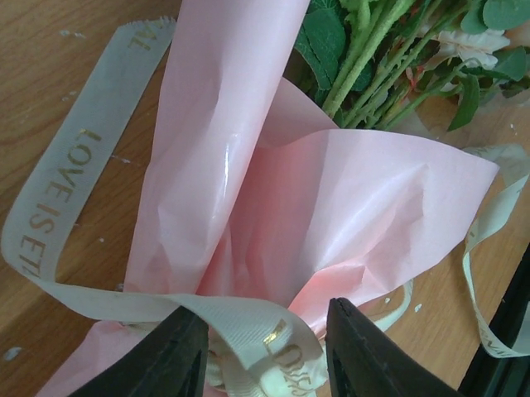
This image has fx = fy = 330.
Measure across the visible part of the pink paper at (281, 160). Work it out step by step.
Actual size: about 13.4 cm
Endpoints: (155, 131), (478, 206)
Apparent size = sqrt((478 - 155)^2 + (206 - 131)^2) = 332 px
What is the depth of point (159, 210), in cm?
9.9
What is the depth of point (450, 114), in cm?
26.4
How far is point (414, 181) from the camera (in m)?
0.106
